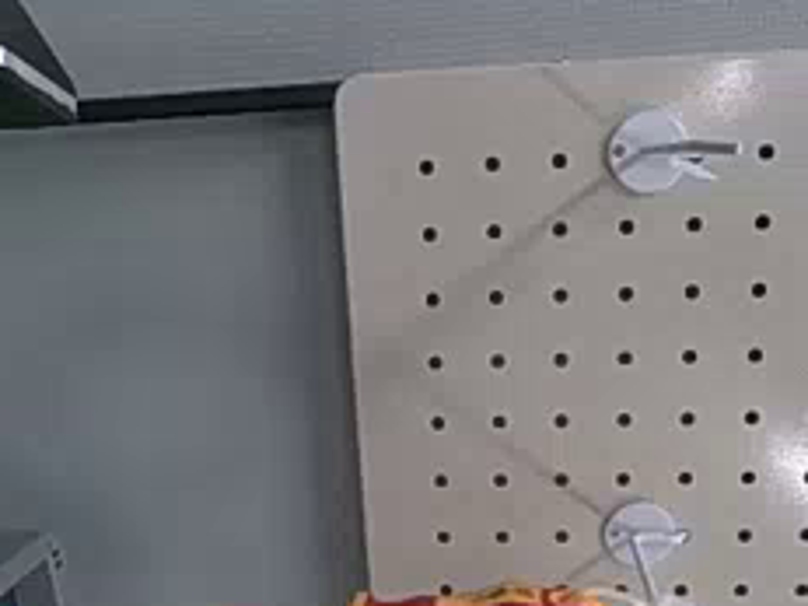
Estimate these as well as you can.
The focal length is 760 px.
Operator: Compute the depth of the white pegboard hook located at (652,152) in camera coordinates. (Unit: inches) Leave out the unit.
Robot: 12.4
